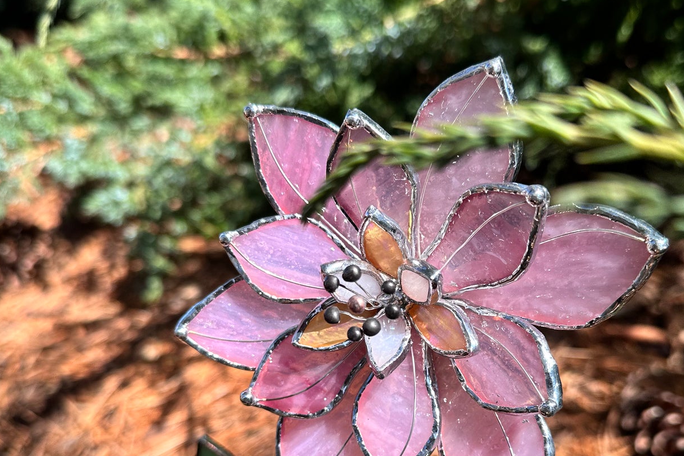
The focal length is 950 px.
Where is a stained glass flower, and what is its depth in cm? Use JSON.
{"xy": [411, 306], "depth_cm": 30.8}
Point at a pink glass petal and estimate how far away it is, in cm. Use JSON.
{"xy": [579, 270], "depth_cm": 29.2}
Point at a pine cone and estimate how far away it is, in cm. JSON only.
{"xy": [672, 438], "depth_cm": 49.6}
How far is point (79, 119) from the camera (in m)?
0.601
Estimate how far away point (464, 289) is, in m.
0.304
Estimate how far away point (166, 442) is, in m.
0.557
